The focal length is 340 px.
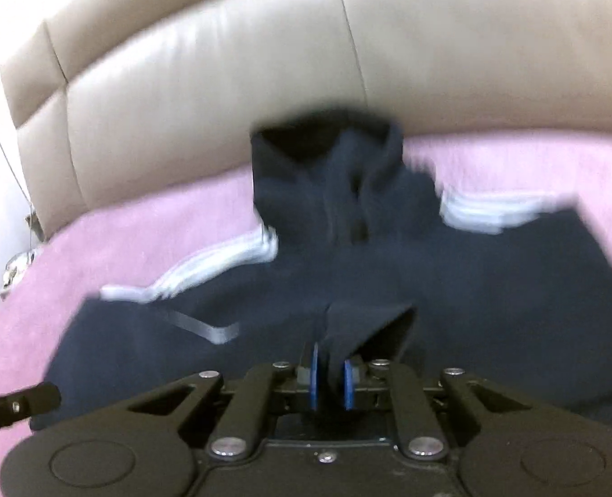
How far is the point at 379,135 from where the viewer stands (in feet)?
1.471

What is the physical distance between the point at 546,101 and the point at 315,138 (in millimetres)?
387

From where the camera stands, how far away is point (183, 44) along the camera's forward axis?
49.1 cm

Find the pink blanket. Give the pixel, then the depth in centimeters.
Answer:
(551, 164), 36.0 centimeters

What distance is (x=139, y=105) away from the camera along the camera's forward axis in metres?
0.548

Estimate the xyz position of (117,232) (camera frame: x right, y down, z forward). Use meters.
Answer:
(-0.359, -0.035, 0.567)

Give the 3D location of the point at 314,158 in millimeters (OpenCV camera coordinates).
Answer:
(11, -127, 462)

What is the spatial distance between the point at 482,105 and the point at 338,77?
0.229 meters

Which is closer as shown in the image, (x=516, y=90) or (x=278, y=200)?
(x=278, y=200)

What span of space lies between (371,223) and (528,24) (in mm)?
450

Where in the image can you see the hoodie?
[416, 268]

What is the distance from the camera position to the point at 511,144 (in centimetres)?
42.9

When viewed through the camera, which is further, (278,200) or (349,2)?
(349,2)

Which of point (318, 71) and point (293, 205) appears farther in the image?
point (318, 71)

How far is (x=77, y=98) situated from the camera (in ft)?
1.897

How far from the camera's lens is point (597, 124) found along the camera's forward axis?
39.1cm

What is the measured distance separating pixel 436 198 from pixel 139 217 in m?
0.523

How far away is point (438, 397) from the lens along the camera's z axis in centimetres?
8.1

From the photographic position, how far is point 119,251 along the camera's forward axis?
1.645ft
